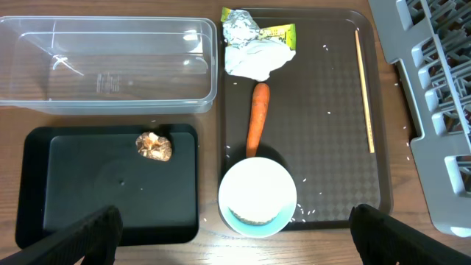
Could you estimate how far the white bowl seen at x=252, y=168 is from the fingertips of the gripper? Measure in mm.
The white bowl seen at x=252, y=168 is 281 mm away.
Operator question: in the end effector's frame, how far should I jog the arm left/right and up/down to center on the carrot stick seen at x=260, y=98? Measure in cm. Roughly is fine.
It's 4 cm right and 6 cm down in the gripper's frame.
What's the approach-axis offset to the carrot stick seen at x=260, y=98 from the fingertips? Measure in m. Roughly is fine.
Around 0.32 m to go.
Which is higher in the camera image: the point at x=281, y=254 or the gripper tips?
The gripper tips are higher in the camera image.
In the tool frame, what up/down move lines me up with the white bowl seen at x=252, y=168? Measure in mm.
The up/down move of the end effector in its own frame that lines it up with the white bowl seen at x=252, y=168 is 142 mm down.
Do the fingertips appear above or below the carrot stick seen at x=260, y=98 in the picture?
In the picture, the fingertips are below the carrot stick seen at x=260, y=98.
